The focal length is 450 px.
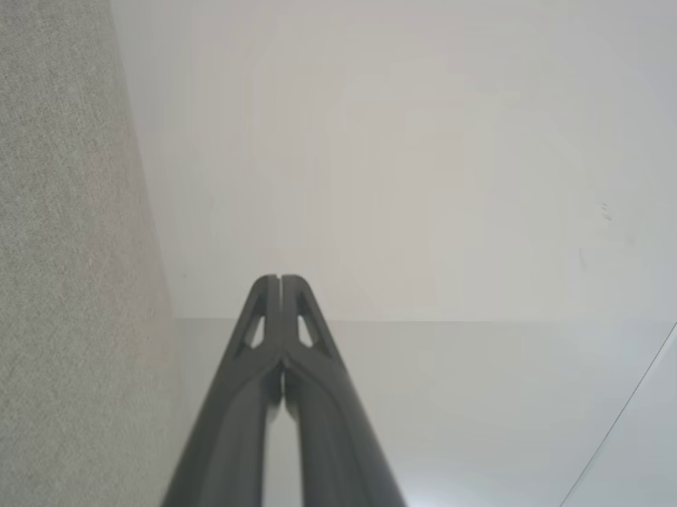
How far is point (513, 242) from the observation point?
488 mm

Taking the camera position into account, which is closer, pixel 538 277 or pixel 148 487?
pixel 148 487

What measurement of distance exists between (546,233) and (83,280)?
1.420 ft

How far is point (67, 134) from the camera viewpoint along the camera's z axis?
227 mm

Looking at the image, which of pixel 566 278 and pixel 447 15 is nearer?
pixel 447 15

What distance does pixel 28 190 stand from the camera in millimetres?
191

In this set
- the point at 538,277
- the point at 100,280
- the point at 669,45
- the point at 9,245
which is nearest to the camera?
the point at 9,245

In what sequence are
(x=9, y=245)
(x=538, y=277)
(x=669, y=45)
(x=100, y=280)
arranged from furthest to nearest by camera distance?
(x=538, y=277) → (x=669, y=45) → (x=100, y=280) → (x=9, y=245)

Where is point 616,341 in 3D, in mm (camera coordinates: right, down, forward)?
(333, 105, 583)

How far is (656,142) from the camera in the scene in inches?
16.78

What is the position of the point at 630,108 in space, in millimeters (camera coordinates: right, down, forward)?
(254, -127, 405)

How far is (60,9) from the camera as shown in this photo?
0.216 metres

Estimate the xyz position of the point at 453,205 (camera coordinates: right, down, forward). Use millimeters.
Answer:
(112, -49, 456)

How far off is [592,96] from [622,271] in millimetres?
217

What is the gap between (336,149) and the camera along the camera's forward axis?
1.352ft

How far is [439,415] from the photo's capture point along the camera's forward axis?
75.5 cm

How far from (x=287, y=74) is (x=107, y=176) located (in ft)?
0.572

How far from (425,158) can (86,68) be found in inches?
11.62

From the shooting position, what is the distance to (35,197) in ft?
0.648

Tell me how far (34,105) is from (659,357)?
0.714 meters

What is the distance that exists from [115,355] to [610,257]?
1.613 feet

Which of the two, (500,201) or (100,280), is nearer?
(100,280)

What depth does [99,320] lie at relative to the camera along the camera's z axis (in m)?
0.271
